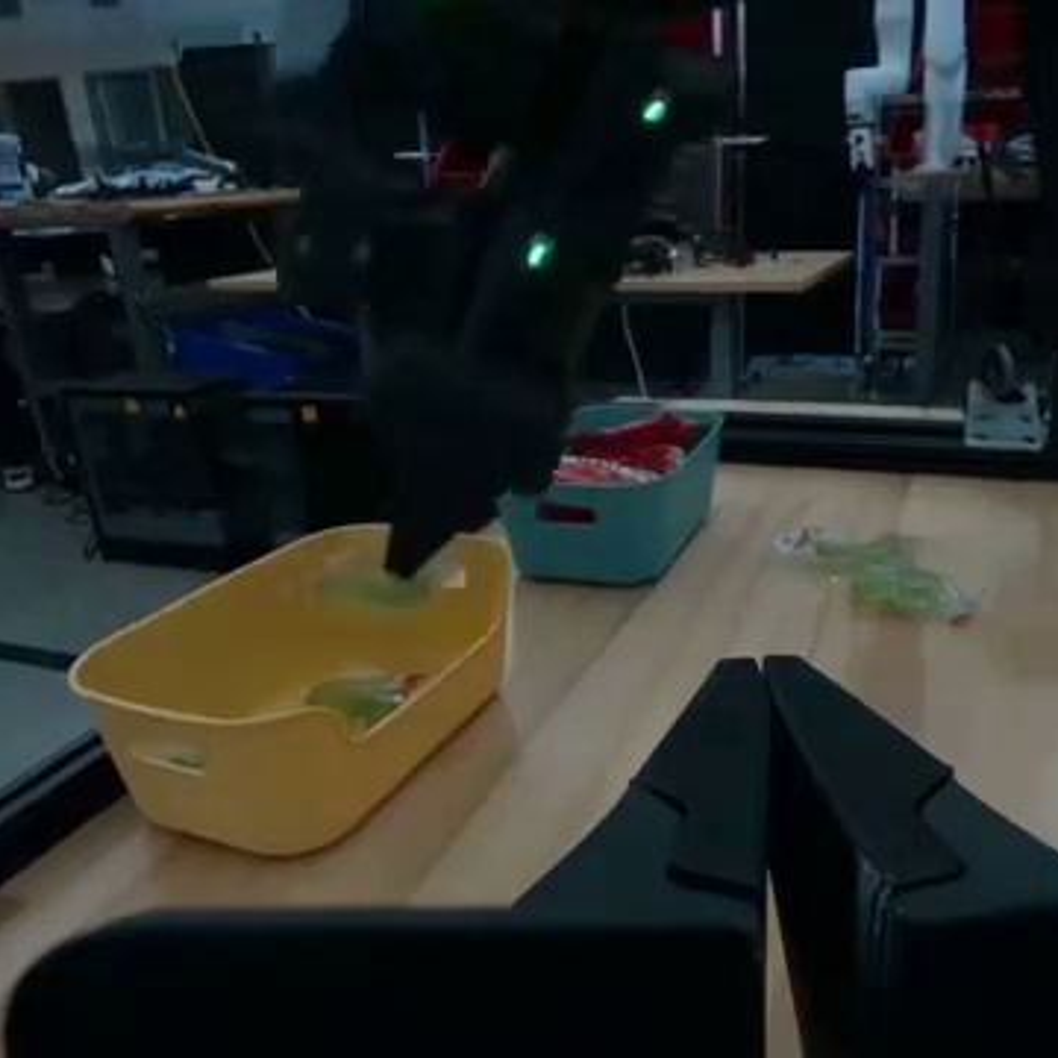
> The yellow bin near x=251, y=768 is the target. Does the teal bin near x=598, y=533 need to go farther from the camera or closer to it to reach it? Answer with one word.
closer
> Which way across the photo must the yellow bin near x=251, y=768 be dragged so that it reaches the teal bin near x=598, y=533? Answer right or left.
right
> Hey, in this wrist-cam shot, is the yellow bin near x=251, y=768 down or up from the teal bin near x=598, y=533?
down
> Given a maximum jaw aperture of 340 mm, is the yellow bin near x=251, y=768 narrow enough to be grasped between the jaws? Return a boolean.
true
